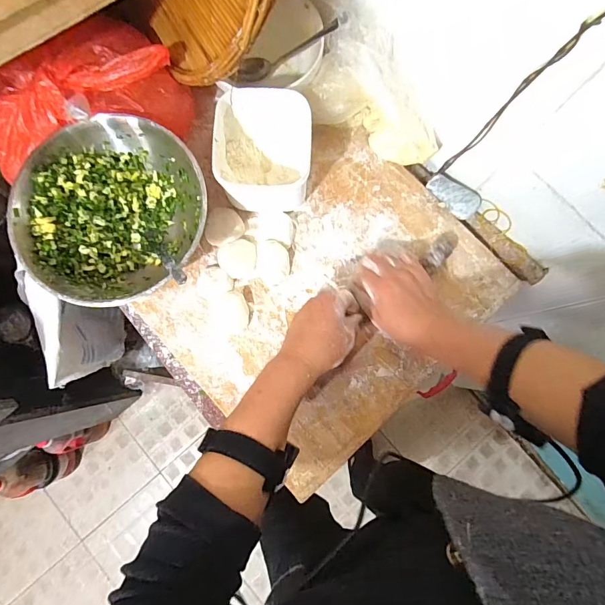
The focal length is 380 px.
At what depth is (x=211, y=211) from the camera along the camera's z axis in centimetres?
51.4

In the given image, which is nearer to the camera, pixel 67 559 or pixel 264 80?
pixel 264 80

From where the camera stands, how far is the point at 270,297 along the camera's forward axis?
0.503m

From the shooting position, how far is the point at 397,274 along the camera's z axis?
45.5 centimetres

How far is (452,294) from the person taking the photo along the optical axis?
1.654ft

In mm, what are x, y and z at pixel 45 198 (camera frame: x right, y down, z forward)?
(-305, -123, 455)

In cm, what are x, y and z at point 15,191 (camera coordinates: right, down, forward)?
(-32.9, -12.7, 44.0)

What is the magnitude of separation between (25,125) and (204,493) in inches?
17.19

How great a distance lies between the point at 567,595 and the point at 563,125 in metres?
0.372

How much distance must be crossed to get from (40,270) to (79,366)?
30.6cm

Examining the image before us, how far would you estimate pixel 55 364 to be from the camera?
61.0 centimetres

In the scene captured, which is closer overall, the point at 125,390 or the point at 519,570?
the point at 519,570

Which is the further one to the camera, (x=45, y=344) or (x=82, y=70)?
(x=45, y=344)

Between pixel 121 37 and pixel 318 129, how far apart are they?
26.2 centimetres

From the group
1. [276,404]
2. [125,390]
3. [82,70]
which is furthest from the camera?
[125,390]

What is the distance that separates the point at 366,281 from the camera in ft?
1.487

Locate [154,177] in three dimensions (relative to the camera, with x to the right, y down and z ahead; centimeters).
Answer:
(-19.6, -16.6, 50.8)

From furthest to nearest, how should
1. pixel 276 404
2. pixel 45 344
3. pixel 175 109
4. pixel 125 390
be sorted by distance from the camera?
pixel 125 390 → pixel 45 344 → pixel 175 109 → pixel 276 404

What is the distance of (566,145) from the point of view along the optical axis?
0.370 m

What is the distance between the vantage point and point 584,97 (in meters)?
0.328

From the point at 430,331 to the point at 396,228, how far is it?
0.510 feet

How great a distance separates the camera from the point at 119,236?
502 millimetres

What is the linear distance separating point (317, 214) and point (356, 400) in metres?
0.251
